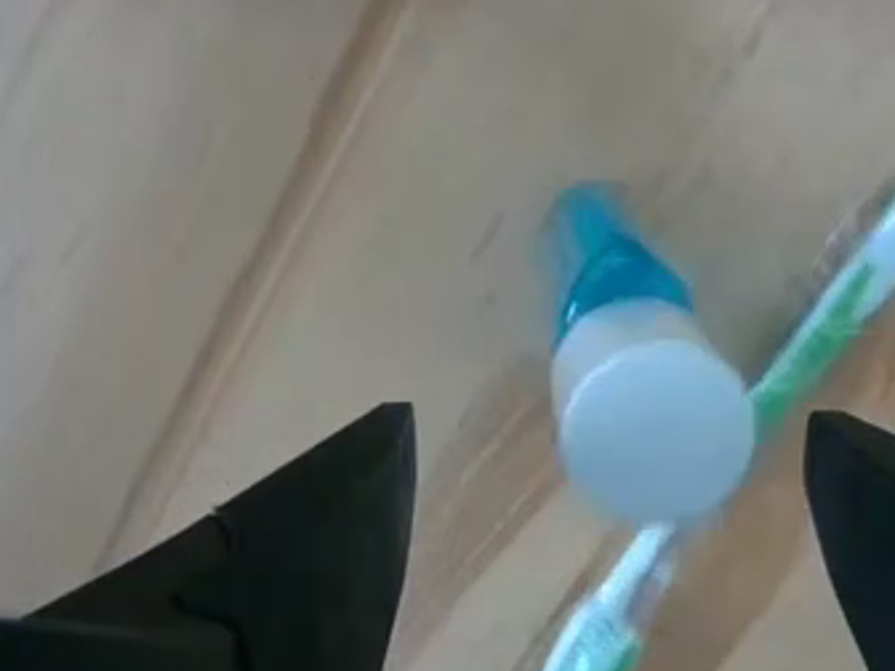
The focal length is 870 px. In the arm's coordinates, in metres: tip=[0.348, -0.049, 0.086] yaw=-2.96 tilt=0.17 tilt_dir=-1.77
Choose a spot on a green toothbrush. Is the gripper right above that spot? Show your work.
Green toothbrush: at (848, 312)
Spot straight below the gripper: (614, 443)
Gap right in the image ≈ 0.061 m
Gap up in the image ≈ 0.000 m
Image right, in the arm's axes = (cos(yaw), sin(yaw)) = (cos(-2.96), sin(-2.96)) = (-0.984, -0.181)
Image up, in the arm's axes = (-sin(yaw), cos(yaw)) = (0.181, -0.984)
Move = gap right * image right + gap up * image up = 0.061 * (-0.984, -0.181) + 0.000 * (0.181, -0.984) = (-0.060, -0.011) m
Target = tip + move = (0.348, -0.049) + (-0.060, -0.011) = (0.288, -0.060) m
Length of the move = sqrt((-0.060)^2 + (-0.011)^2) = 0.061 m
Lined up (within 0.02 m)? 0.061 >= 0.02, so no
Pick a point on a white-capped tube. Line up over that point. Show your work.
White-capped tube: at (629, 382)
Spot straight below the gripper: (614, 443)
Gap right in the image ≈ 0.002 m
Gap up in the image ≈ 0.009 m
Image right, in the arm's axes = (cos(yaw), sin(yaw)) = (cos(-2.96), sin(-2.96)) = (-0.984, -0.181)
Image up, in the arm's axes = (-sin(yaw), cos(yaw)) = (0.181, -0.984)
Move = gap right * image right + gap up * image up = 0.002 * (-0.984, -0.181) + 0.009 * (0.181, -0.984) = (0.000, -0.009) m
Target = tip + move = (0.348, -0.049) + (0.000, -0.009) = (0.348, -0.058) m
Length of the move = sqrt(0.000^2 + (-0.009)^2) = 0.009 m
Lined up to begin with (within 0.02 m)? 0.009 < 0.02, so yes
